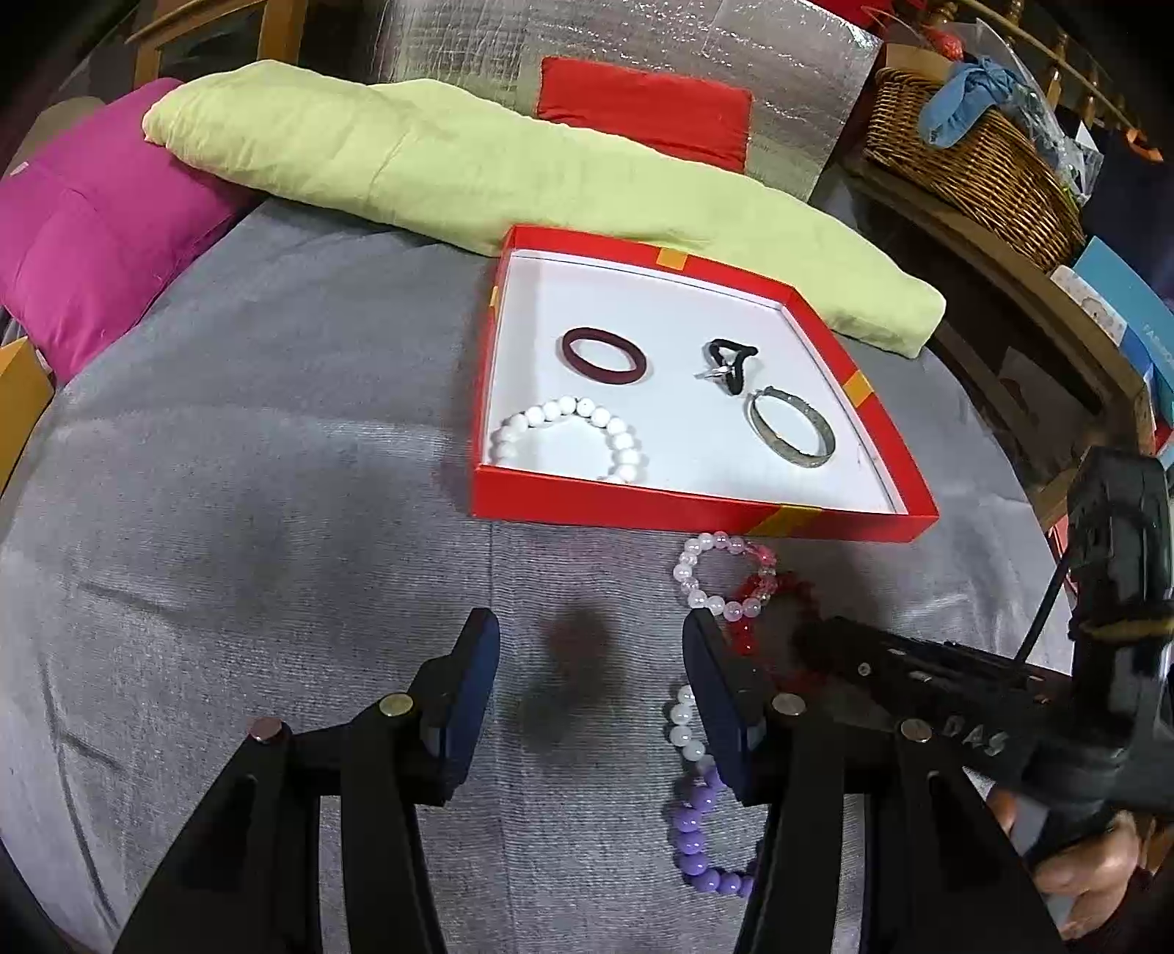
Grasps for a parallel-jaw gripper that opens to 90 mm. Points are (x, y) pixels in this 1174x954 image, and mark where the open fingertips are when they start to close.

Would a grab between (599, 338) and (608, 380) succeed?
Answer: No

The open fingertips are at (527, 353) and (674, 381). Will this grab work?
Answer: Yes

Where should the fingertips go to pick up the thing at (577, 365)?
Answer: [[544, 340], [661, 376]]

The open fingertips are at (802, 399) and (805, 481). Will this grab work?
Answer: Yes

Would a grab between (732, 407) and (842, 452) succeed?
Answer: Yes

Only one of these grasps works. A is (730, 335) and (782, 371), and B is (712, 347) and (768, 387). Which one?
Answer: B

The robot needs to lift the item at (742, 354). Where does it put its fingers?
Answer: [[694, 387], [762, 358]]

